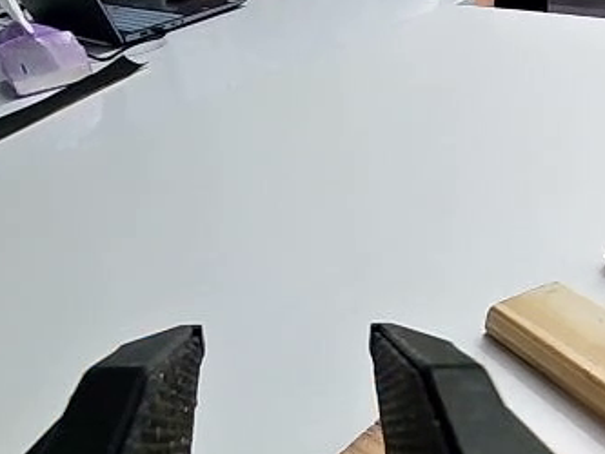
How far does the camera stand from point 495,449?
0.061 metres

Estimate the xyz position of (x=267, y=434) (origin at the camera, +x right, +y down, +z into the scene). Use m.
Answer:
(-0.015, 0.091, 0.231)

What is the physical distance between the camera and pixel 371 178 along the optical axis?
418 millimetres

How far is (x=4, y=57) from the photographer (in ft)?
2.144

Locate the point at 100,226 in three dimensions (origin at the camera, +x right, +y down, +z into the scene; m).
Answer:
(-0.149, -0.001, 0.401)

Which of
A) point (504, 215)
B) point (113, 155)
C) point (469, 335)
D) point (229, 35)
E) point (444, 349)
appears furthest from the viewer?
point (229, 35)

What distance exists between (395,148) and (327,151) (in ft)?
0.175

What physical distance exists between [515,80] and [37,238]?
438mm

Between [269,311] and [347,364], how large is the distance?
0.060 meters

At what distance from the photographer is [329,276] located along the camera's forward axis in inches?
12.77

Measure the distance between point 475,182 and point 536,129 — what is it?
9.6 centimetres

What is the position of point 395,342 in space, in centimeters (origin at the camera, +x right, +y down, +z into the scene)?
(1.5, 1.9, 8.8)

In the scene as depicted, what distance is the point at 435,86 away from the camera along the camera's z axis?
0.552 m

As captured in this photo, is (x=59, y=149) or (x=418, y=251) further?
(x=59, y=149)

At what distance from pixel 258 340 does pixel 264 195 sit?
0.156 meters

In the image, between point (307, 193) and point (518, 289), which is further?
point (307, 193)

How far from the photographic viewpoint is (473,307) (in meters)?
0.291

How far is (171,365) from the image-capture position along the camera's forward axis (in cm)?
7.8

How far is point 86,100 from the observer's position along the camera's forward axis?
2.119ft

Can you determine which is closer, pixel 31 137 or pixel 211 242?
pixel 211 242

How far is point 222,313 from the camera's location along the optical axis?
305 mm

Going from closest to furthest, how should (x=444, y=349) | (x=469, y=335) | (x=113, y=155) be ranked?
1. (x=444, y=349)
2. (x=469, y=335)
3. (x=113, y=155)

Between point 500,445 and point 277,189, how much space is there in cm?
36.4
